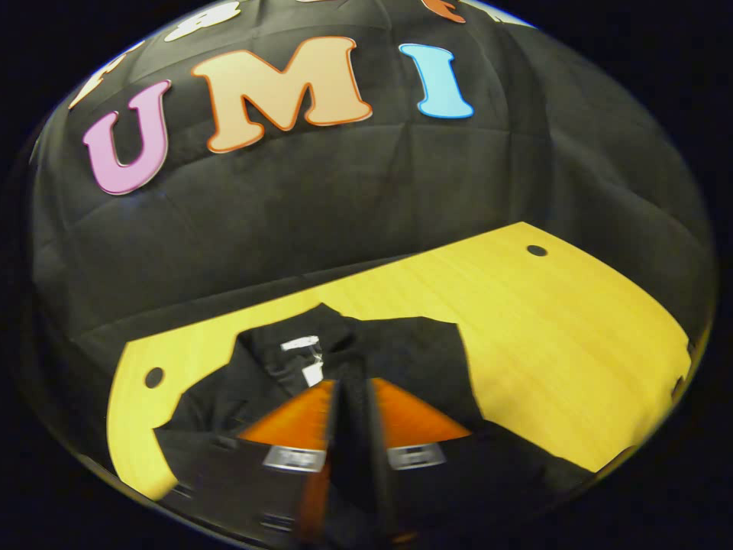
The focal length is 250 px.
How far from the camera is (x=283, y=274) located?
53.4cm

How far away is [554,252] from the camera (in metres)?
0.425

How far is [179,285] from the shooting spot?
1.448ft

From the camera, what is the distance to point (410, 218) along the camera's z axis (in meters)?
0.566

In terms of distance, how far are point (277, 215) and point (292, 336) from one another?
29.0 centimetres

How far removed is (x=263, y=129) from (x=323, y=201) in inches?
8.38

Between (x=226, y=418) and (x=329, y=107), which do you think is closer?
(x=226, y=418)

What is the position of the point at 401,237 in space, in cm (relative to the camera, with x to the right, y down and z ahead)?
(8.7, -10.4, 58.9)

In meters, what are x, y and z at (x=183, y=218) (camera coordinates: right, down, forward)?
(-0.371, -0.133, 0.379)

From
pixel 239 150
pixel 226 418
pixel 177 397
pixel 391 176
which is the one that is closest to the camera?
pixel 226 418

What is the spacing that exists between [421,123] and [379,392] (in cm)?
56.1

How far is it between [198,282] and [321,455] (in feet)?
1.800

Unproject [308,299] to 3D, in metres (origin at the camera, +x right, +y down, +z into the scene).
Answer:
(-0.100, 0.049, 0.410)

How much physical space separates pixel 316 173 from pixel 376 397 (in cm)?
45.5

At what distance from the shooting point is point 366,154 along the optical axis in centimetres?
44.4

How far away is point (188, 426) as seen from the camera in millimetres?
168

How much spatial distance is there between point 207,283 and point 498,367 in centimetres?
58.2

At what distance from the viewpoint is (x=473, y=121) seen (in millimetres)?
413

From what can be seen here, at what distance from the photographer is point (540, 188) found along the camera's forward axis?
56.9 centimetres

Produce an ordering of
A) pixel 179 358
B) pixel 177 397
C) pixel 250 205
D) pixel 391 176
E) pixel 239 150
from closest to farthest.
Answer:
pixel 177 397 → pixel 179 358 → pixel 239 150 → pixel 250 205 → pixel 391 176

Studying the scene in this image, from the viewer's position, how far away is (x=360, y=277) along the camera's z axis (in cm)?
44.4

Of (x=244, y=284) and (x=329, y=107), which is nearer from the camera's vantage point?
(x=329, y=107)

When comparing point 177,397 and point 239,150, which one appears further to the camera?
point 239,150
